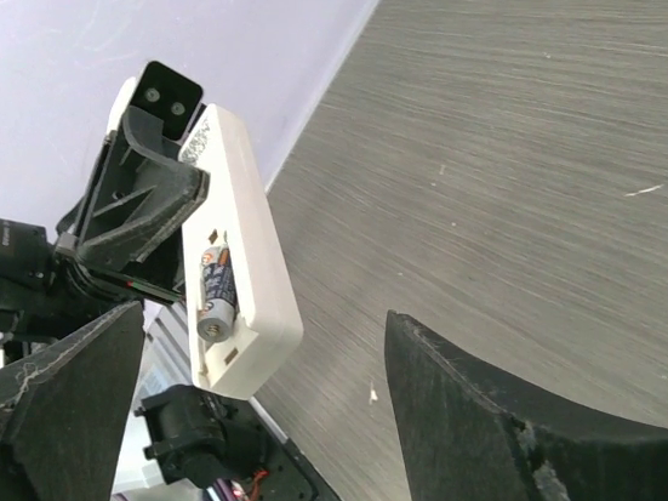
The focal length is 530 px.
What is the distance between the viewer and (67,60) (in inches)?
23.37

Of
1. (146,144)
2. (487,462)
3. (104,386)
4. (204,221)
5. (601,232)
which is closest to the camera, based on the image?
(487,462)

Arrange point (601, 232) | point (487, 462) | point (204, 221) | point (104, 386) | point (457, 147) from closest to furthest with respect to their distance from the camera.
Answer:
point (487, 462)
point (104, 386)
point (204, 221)
point (601, 232)
point (457, 147)

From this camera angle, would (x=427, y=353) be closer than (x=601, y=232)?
Yes

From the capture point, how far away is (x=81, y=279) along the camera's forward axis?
1.039ft

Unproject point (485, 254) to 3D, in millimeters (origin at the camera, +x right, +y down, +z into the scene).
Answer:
(140, 4, 511)

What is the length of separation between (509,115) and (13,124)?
21.80 inches

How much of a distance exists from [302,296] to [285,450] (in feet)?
0.58

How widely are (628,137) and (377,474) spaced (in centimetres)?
36.8

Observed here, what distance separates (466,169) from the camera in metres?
0.56

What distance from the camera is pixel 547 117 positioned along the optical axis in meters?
0.52

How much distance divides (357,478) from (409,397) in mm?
424

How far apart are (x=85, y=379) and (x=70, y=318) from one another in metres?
0.26

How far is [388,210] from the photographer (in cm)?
60.0

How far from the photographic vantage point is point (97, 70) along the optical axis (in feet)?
2.03

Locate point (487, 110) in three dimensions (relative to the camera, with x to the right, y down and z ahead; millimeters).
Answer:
(157, -143, 565)

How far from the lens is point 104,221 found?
252 millimetres

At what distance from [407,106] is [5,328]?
0.49m

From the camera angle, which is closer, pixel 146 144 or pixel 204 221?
pixel 204 221

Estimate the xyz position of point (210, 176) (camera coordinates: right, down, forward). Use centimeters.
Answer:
(-5.1, -3.0, 21.1)

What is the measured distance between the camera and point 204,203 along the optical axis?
206mm

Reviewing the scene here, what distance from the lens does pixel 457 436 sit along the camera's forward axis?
95mm

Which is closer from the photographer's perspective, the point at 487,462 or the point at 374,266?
the point at 487,462
